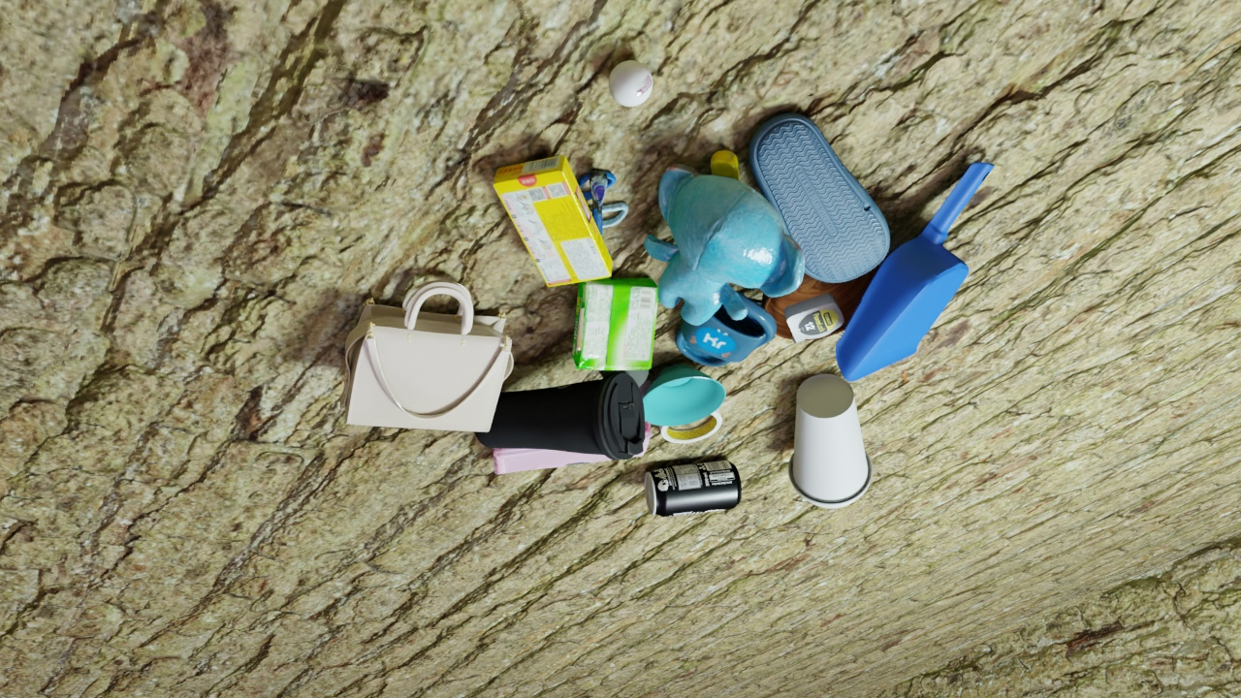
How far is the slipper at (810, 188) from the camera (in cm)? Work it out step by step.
Edges: (775, 115), (861, 276)
Real size across the view ≈ 19.3 cm
Size in pixels = √((861 − 775)² + (276 − 115)²) = 183 px
Focal length ≈ 890 px
Distance = focal length × real size / size in pixels = 890 × 19.3 / 183 = 93.9 cm
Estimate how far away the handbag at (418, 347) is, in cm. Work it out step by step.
Edges: (344, 356), (513, 356)
Real size across the view ≈ 19.8 cm
Size in pixels = 513 − 344 = 169 px
Distance = focal length × real size / size in pixels = 890 × 19.8 / 169 = 104.3 cm
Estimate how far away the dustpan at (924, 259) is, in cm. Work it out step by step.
Edges: (993, 165), (845, 379)
Real size across the view ≈ 30.2 cm
Size in pixels = √((993 − 845)² + (379 − 165)²) = 260 px
Distance = focal length × real size / size in pixels = 890 × 30.2 / 260 = 103.4 cm
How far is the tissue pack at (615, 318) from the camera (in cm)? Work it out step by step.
Edges: (615, 278), (615, 371)
Real size across the view ≈ 11.0 cm
Size in pixels = 371 − 278 = 93 px
Distance = focal length × real size / size in pixels = 890 × 11.0 / 93 = 105.3 cm
